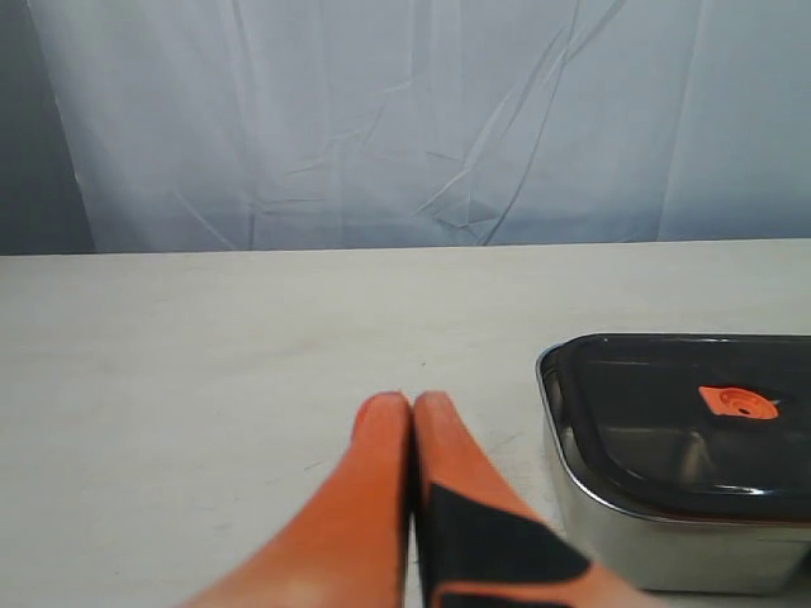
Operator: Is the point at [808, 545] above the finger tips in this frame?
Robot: No
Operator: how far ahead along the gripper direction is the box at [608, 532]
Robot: About 14.3 centimetres
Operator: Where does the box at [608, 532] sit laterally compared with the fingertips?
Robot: Right: 9.9 centimetres
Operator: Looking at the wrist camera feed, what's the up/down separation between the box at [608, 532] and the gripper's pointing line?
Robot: Down: 15.4 centimetres
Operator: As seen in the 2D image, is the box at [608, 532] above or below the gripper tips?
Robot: Below
